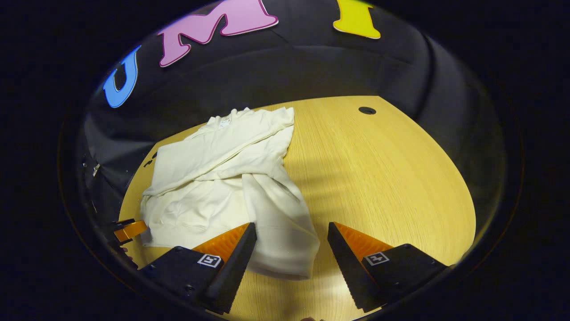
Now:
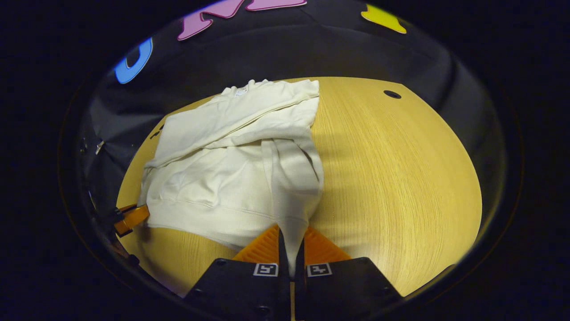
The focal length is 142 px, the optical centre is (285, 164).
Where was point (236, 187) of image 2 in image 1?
[223, 215]
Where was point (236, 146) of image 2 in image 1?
[221, 179]
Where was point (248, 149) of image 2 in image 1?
[232, 182]
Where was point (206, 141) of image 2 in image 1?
[196, 174]
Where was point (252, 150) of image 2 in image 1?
[235, 182]
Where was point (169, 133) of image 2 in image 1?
[162, 165]
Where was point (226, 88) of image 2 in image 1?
[211, 117]
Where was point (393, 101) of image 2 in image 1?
[368, 118]
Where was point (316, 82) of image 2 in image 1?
[291, 109]
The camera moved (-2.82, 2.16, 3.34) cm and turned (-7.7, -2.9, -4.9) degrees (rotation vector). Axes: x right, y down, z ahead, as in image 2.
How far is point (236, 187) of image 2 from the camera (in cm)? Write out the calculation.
In image 1: (223, 215)
Lens distortion: too large to triangulate
Estimated depth ≈ 16.8 cm
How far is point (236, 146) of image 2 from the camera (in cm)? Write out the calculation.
In image 1: (221, 179)
Lens distortion: too large to triangulate
Estimated depth ≈ 21.8 cm
